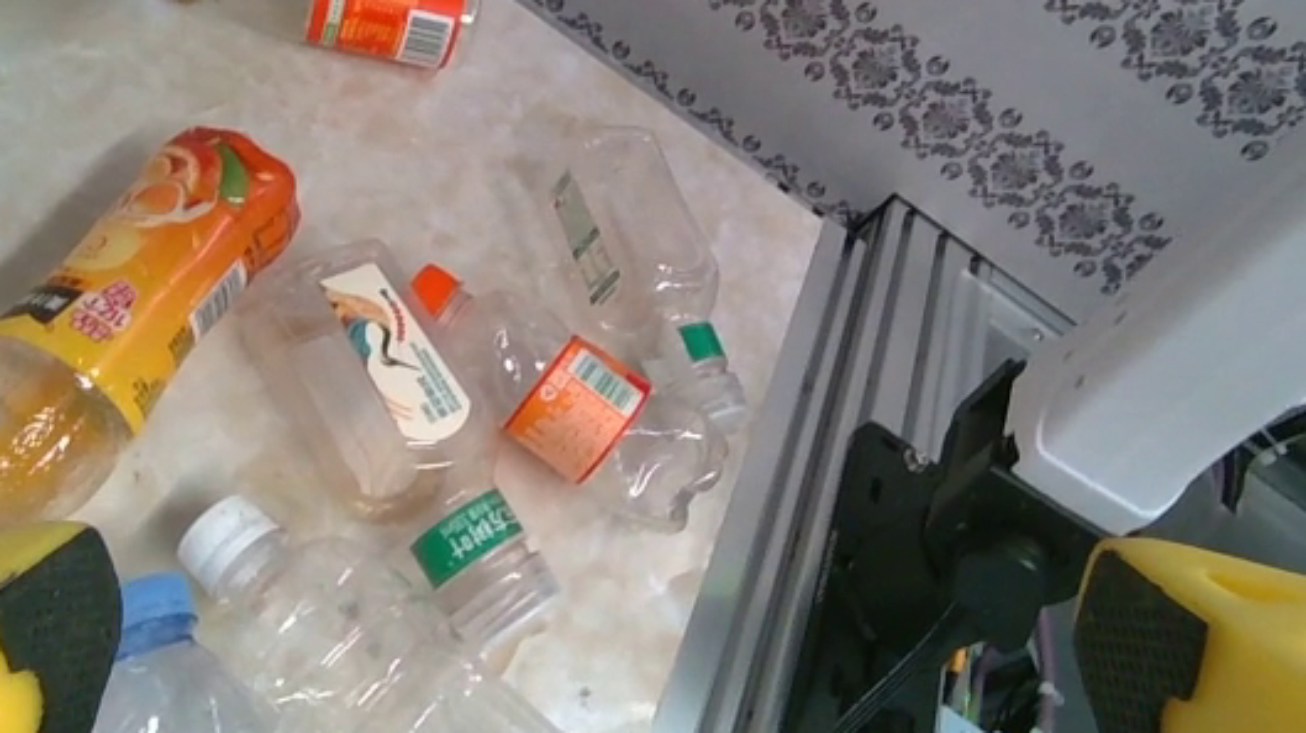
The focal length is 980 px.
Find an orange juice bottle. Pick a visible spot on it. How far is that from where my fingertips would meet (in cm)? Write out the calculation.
Where the fingertips would meet: pixel (596, 579), depth ≈ 9.4 cm
Orange juice bottle: pixel (20, 425), depth ≈ 30.4 cm
Ahead = object depth − fingertip depth = 30.4 − 9.4 = 21.0 cm
Right of the fingertips ≈ -18.0 cm
Down from the fingertips ≈ 2.9 cm
Straight-line distance = √(ahead² + right² + down²) = √(21.0² + (-18.0)² + 2.9²) = 27.8 cm
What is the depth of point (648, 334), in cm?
46.7
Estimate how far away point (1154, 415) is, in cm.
32.8
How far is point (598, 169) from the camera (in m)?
0.497
